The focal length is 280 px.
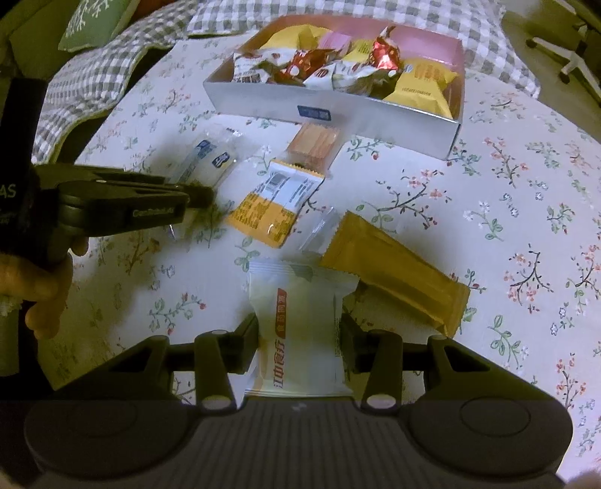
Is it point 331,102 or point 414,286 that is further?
point 331,102

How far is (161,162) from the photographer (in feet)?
0.852

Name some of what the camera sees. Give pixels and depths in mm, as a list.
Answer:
- long mustard-gold foil bar [394, 271]: 160 mm
- floral tablecloth [526, 188]: 187 mm

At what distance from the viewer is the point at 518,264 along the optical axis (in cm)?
16.6

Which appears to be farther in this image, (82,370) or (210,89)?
(210,89)

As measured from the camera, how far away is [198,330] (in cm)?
18.7

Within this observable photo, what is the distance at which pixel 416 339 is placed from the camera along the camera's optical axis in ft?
0.531

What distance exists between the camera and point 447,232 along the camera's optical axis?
0.185 metres

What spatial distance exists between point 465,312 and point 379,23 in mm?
346

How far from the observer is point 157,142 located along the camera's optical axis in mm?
273

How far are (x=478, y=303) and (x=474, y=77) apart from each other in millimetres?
289

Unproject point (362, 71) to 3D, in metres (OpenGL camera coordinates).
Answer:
(0.052, 0.149, -0.188)

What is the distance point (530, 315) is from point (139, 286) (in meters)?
0.312

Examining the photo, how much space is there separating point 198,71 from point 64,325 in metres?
0.368

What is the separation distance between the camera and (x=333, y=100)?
7.99 inches

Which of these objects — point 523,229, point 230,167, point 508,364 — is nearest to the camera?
point 508,364

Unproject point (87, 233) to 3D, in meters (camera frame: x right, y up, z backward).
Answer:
(-0.101, 0.011, -0.107)

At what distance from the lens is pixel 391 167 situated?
211mm
